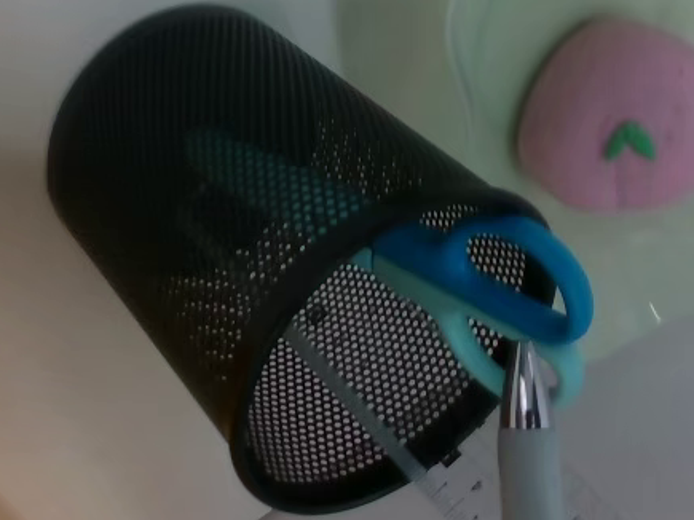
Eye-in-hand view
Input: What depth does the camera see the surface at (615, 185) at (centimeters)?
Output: The depth is 33.1 cm.
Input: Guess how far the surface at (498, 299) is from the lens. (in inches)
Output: Its depth is about 7.8 in.
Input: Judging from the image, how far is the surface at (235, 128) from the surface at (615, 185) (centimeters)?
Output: That's roughly 16.4 cm.
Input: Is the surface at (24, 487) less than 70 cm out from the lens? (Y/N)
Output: Y.
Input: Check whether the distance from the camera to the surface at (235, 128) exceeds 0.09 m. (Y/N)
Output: Y.
